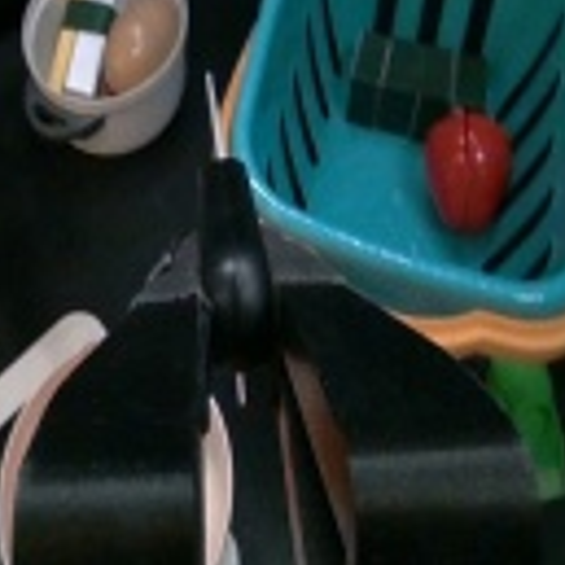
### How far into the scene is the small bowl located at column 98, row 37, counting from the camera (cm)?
around 46.3 cm

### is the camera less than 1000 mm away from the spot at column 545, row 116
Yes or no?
yes

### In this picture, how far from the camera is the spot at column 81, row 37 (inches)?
around 18.2 in

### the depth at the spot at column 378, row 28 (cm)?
around 50.5 cm

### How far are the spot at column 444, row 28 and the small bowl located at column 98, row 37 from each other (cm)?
around 24.5 cm

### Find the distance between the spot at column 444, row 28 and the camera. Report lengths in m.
around 0.491 m

